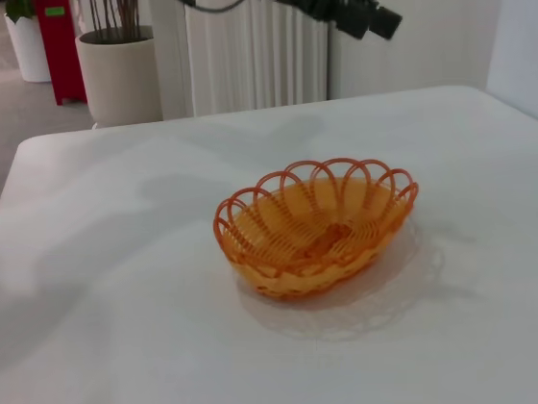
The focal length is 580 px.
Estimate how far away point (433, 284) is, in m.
0.415
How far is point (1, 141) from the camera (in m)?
2.596
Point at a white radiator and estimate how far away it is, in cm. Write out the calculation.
Location: (259, 53)
Edges: (190, 61), (326, 45)
Span in pixels = sqrt((326 - 190)^2 + (61 - 45)^2) = 137 px
Actual span ≈ 44.4 cm
Depth = focal length * actual span / span in pixels = 580 * 44.4 / 137 = 188.0 cm
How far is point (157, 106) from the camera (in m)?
2.294
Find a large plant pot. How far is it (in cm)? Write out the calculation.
Location: (120, 74)
Edges: (84, 81), (157, 72)
Span in pixels = sqrt((157 - 84)^2 + (81 - 72)^2) = 74 px
Actual span ≈ 27.8 cm
Depth = focal length * actual span / span in pixels = 580 * 27.8 / 74 = 217.9 cm
